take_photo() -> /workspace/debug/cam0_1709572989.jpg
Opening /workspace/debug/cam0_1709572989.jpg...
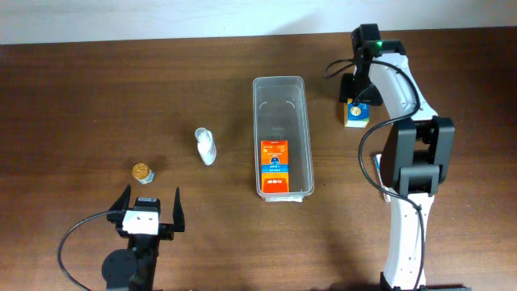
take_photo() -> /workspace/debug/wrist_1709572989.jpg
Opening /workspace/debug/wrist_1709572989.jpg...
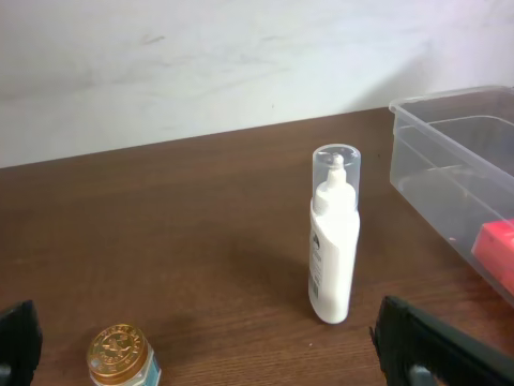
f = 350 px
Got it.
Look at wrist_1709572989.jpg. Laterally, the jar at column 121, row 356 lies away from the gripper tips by 5.6 cm left.
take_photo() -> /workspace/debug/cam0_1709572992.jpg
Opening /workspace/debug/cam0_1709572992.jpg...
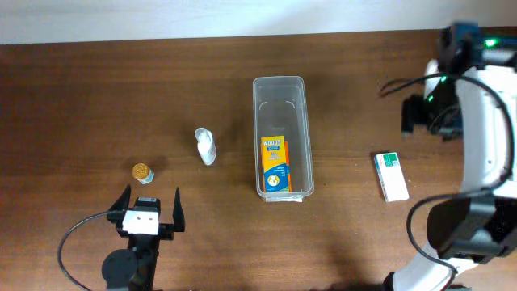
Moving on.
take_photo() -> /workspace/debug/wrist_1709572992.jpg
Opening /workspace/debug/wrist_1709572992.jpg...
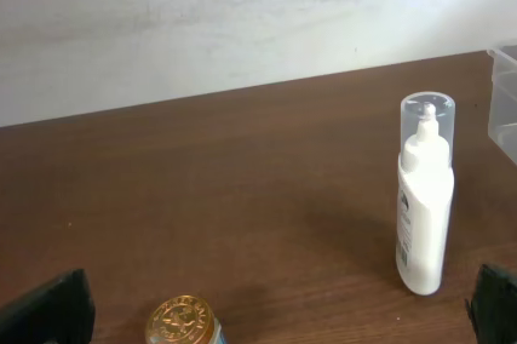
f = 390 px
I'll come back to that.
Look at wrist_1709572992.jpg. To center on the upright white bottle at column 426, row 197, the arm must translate right.
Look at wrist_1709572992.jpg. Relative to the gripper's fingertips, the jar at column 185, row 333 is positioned 5.5 cm left, 11.7 cm down and 8.0 cm forward.
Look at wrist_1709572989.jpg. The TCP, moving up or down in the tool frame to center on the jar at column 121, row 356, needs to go 11.7 cm down.
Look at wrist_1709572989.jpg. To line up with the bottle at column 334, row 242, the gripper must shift right.
